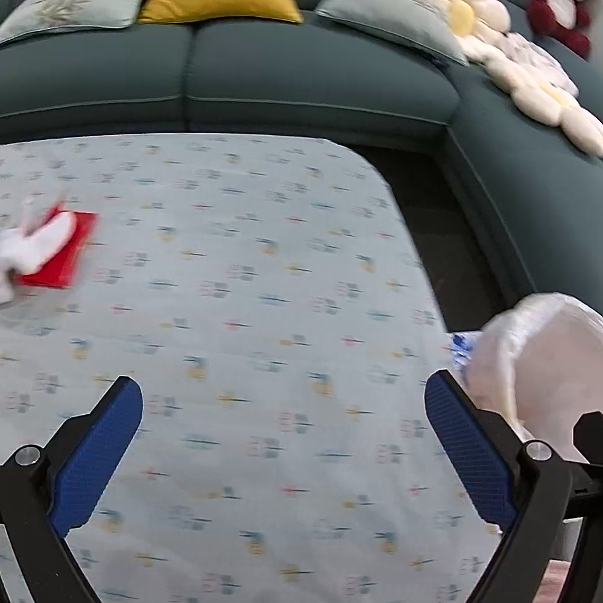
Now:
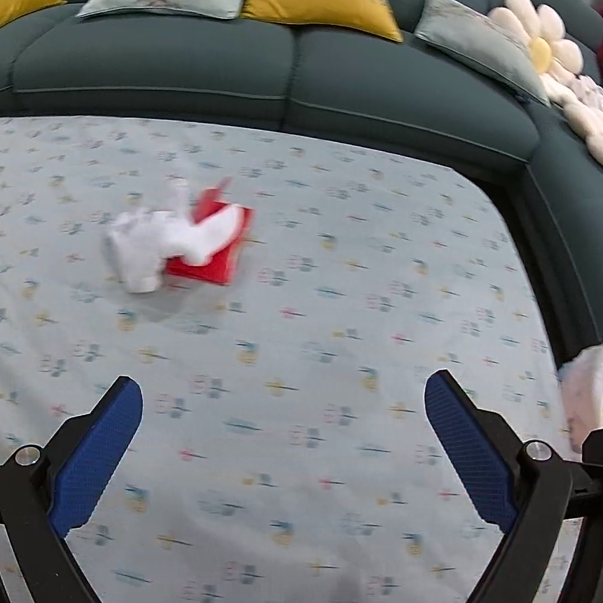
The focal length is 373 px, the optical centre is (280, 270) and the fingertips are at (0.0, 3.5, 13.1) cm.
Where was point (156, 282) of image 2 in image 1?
[8, 293]
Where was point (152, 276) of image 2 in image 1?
out of view
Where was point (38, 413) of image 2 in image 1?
out of view
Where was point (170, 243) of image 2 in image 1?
[3, 257]
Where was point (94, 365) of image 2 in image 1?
out of view
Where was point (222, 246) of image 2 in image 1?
[53, 253]
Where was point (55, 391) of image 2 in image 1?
out of view
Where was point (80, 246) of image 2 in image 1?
out of view
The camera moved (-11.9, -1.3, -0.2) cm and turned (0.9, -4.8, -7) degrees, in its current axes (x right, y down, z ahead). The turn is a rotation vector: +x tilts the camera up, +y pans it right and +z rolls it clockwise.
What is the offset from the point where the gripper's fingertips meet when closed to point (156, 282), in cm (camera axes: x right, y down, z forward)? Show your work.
Same point in image 1: (8, 293)
Lens distortion: too large to triangulate
Depth by eye ≈ 27.0 cm
Right of the camera ≈ -9.4 cm
Down from the camera ≈ 0.9 cm
From the fingertips = (right, down, depth) - fingertips = (-9.4, 0.9, 27.0) - (0.0, 3.5, 13.1) = (-9.4, -2.6, 13.9) cm
Between the fingers? no
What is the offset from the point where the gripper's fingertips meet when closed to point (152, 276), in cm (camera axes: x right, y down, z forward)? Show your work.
Same point in image 1: out of view, so can't triangulate
Depth by eye ≈ 26.4 cm
Right of the camera ≈ -9.5 cm
Down from the camera ≈ 0.4 cm
From the fingertips = (right, down, depth) - fingertips = (-9.5, 0.4, 26.4) - (0.0, 3.5, 13.1) = (-9.5, -3.1, 13.3) cm
Between the fingers? no
